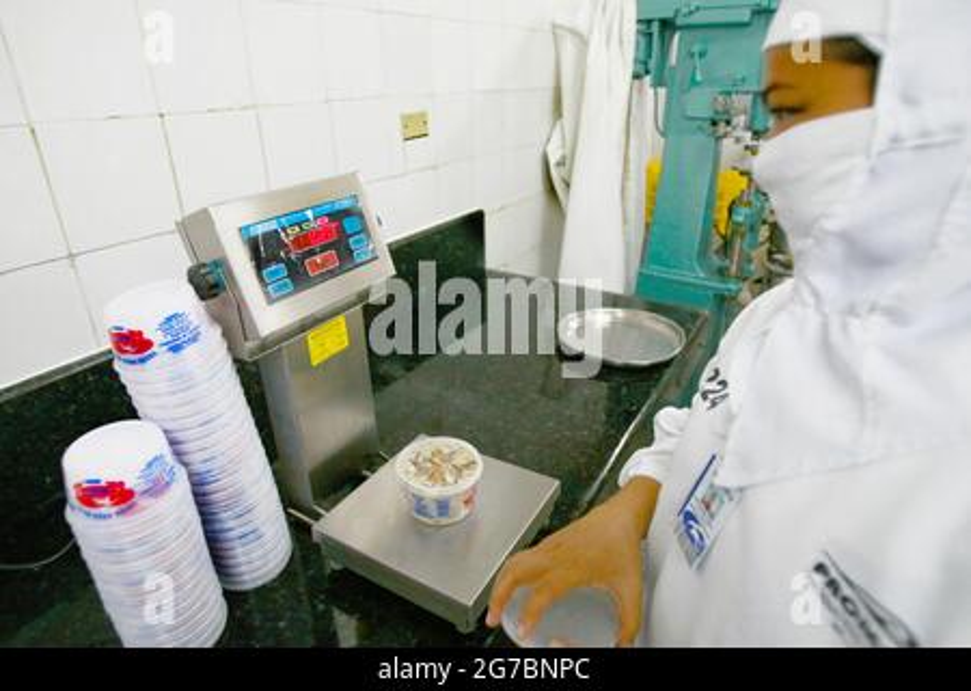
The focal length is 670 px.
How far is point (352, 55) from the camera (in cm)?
109.0
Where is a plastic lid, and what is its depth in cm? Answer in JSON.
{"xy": [568, 620], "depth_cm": 74.1}
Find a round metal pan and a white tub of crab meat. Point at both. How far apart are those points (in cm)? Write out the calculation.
Round metal pan: at (620, 337), depth: about 135.7 cm
White tub of crab meat: at (439, 478), depth: about 79.2 cm
Offset in the image plane: about 36.8 cm
Depth offset = 135.7 - 79.2 = 56.5 cm
Total distance = sqrt(offset in the image plane^2 + depth offset^2) = sqrt(36.8^2 + 56.5^2) = 67.4 cm
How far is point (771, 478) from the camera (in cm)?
62.5
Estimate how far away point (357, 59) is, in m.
1.10
